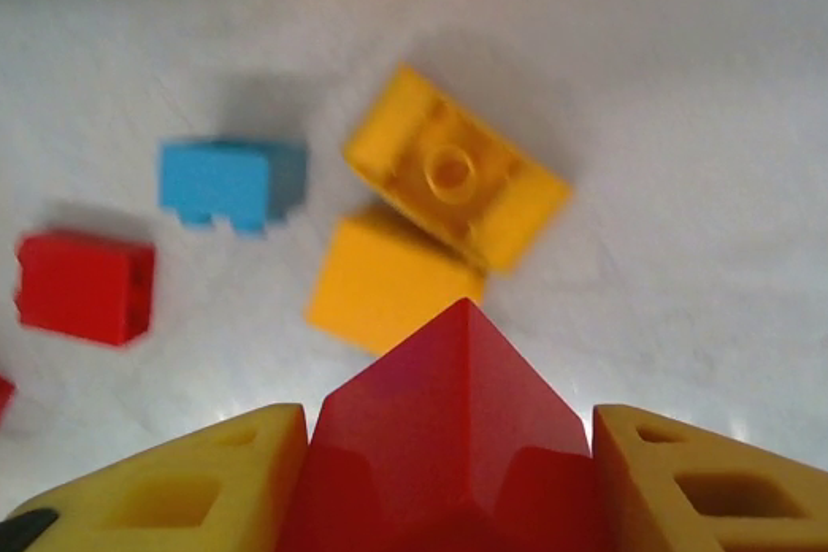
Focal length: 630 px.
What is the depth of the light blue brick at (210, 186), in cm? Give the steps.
Physical size ≈ 4.1 cm
Opposite edges: (157, 186), (305, 186)
Size in pixels = 305 − 157 = 148 px
Distance from the camera = focal length × physical size ÷ size in pixels = 630 × 4.1 ÷ 148 = 17.5 cm
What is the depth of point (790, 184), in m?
0.17
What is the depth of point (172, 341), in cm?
21.3
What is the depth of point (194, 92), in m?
0.20
